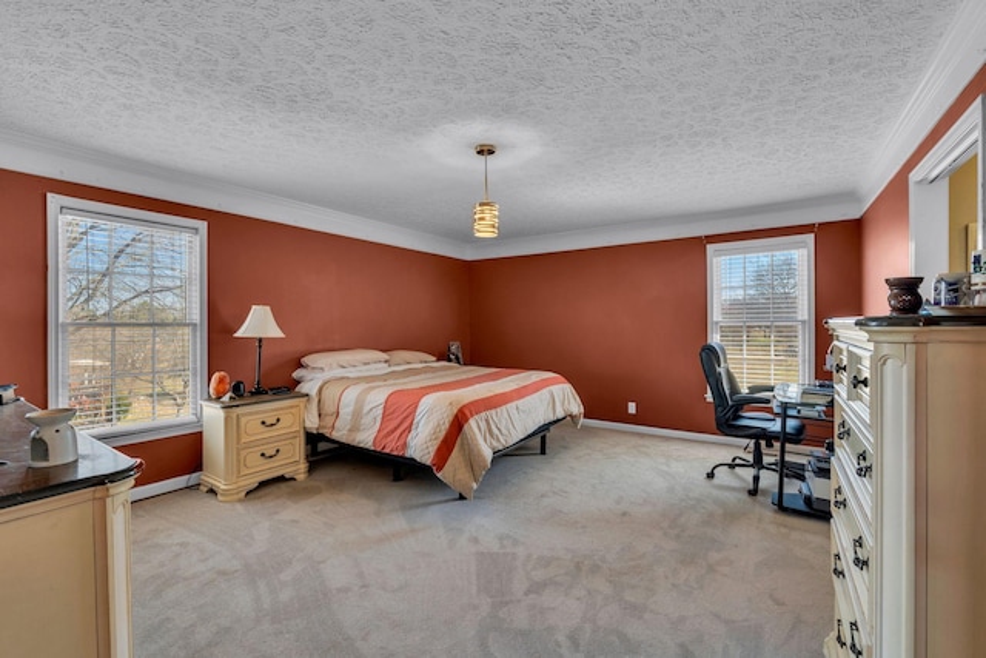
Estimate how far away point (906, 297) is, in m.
1.158
